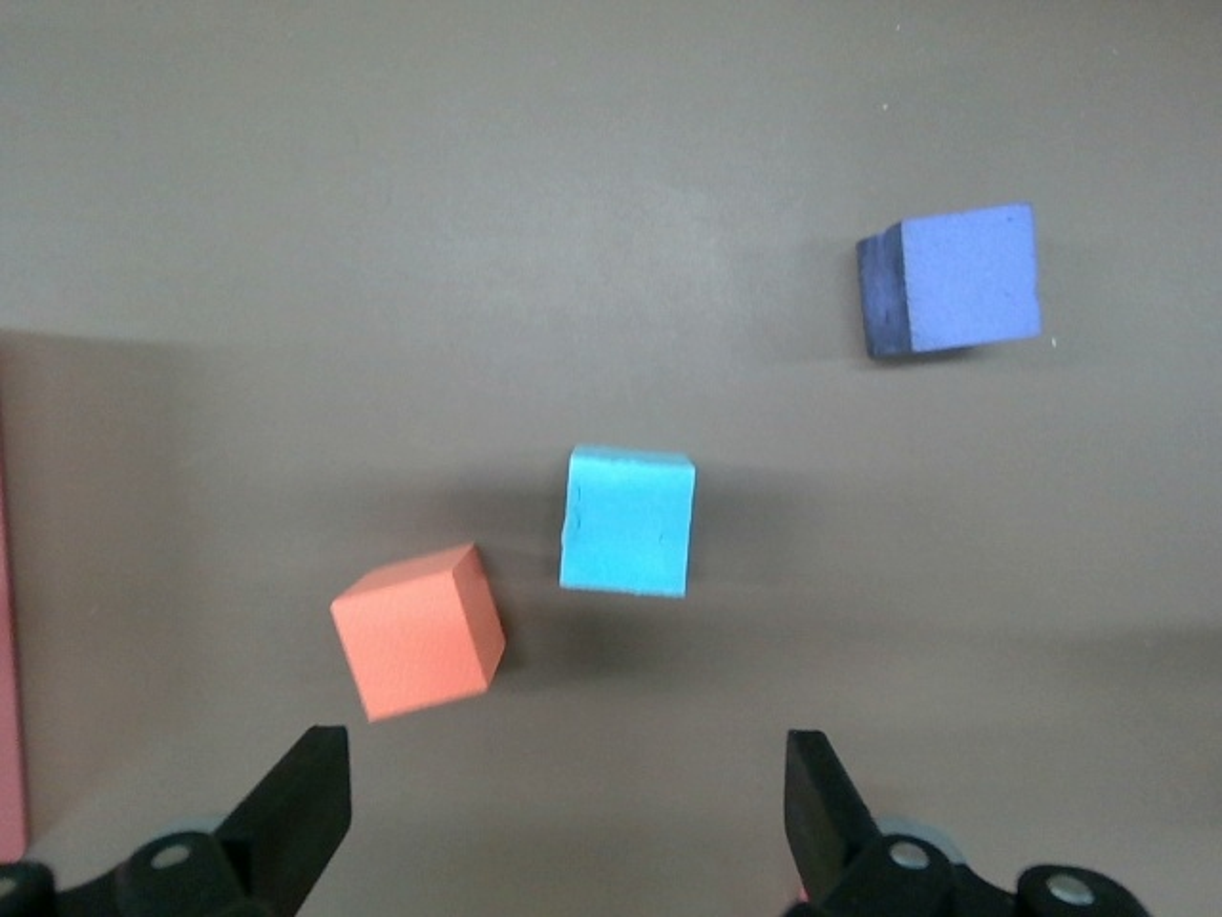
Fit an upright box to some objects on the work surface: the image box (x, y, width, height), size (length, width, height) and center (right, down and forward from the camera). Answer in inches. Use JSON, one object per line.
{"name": "blue cube", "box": [857, 203, 184, 154], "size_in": [2.5, 2.3, 2.4], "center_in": [6.2, -3.2, 13.9]}
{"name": "orange cube", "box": [332, 544, 174, 178], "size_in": [2.6, 2.5, 2.4], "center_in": [-3.6, 3.2, 14.7]}

